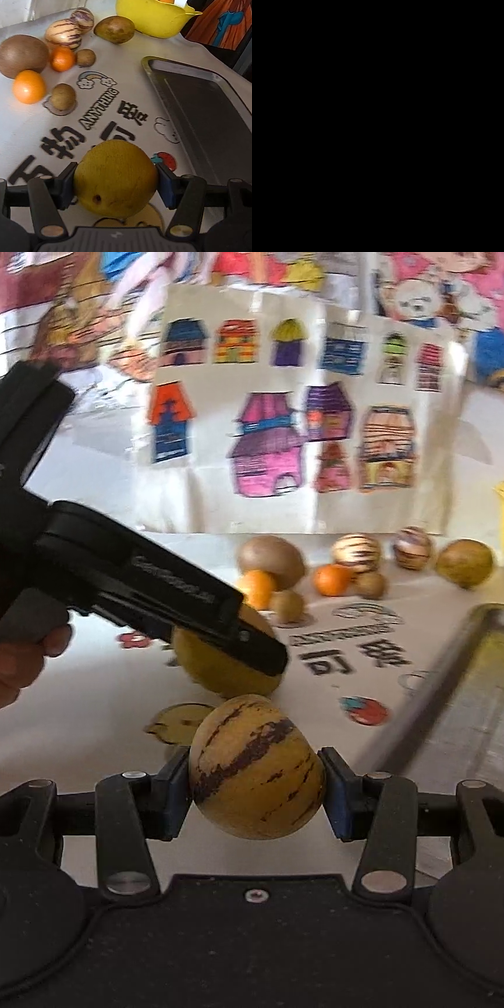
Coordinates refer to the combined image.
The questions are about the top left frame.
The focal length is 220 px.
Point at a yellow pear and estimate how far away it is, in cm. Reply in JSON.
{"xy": [115, 175], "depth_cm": 11.2}
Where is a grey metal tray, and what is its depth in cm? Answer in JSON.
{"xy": [218, 122], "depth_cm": 32.1}
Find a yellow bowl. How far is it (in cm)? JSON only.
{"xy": [150, 19], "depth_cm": 43.2}
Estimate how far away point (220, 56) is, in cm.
119.4
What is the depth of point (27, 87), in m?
0.199
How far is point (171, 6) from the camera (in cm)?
38.9
